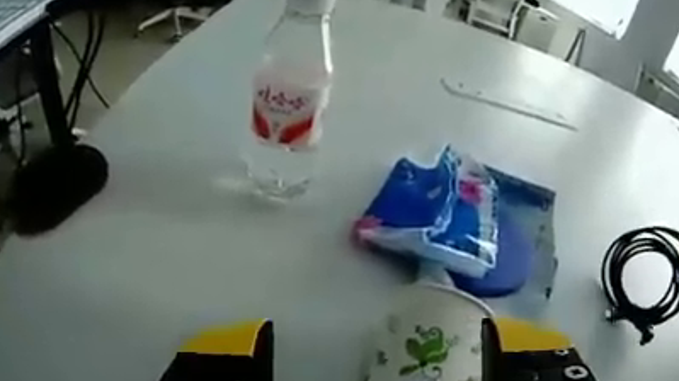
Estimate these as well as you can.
Q1. For my lab report, what is the width of the blue package seen at (438,211)? No need to be exact. Say it as you would aloud.
A1. One hundred six millimetres.

Q2. camera to the white paper cup distance pls
No need to be exact. Say it as you would aloud.
A2. One hundred fifty-two millimetres.

Q3. What's the distance between the bottle seen at (293,79) and the blue package seen at (438,211)? No need to be exact. Say it as you would aloud.
A3. One hundred forty-seven millimetres.

